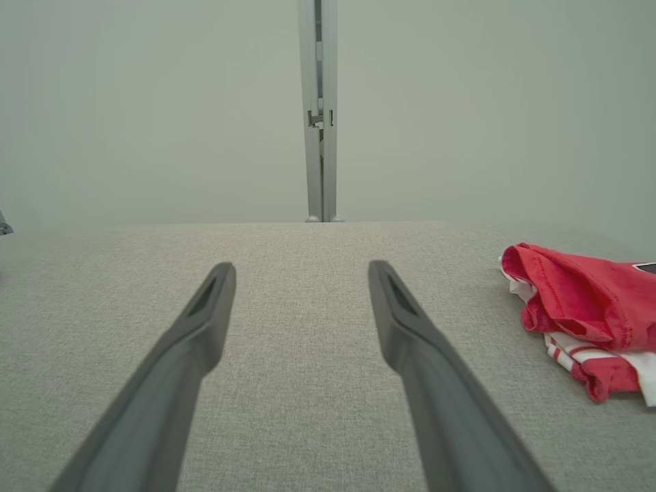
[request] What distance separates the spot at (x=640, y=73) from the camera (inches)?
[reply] 27.6
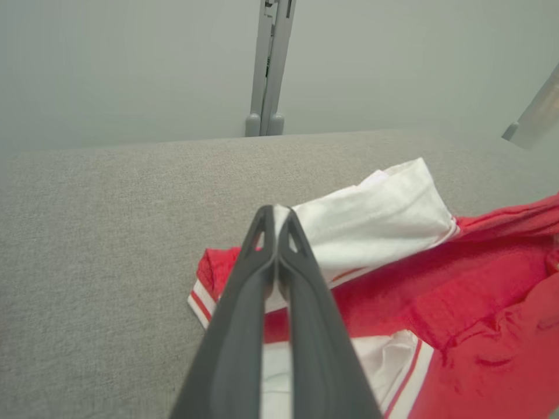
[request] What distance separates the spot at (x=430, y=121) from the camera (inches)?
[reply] 37.1
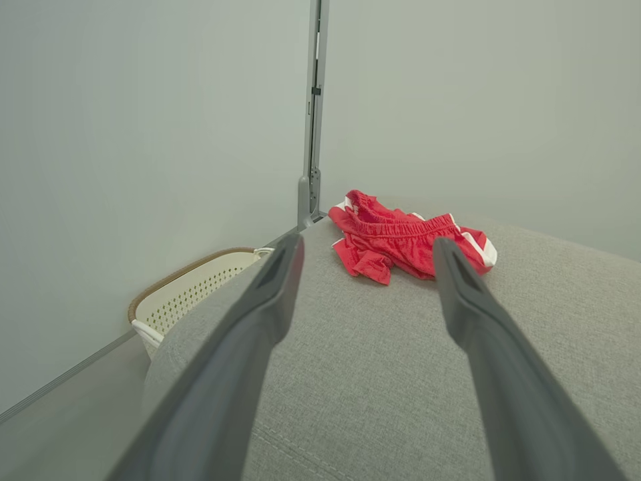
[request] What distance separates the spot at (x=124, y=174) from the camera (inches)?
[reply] 22.9
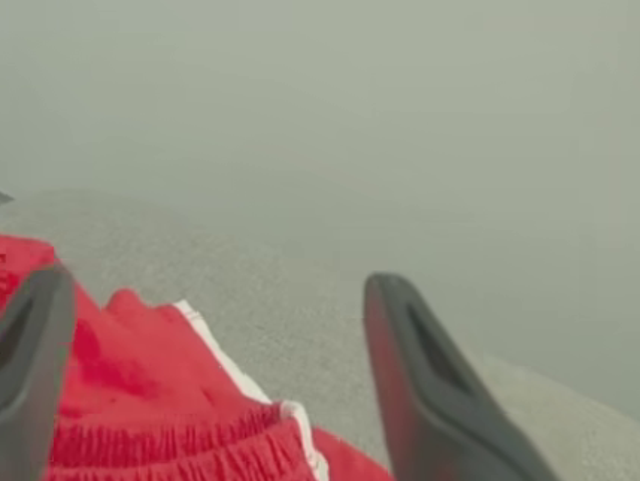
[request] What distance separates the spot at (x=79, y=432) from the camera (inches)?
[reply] 8.0
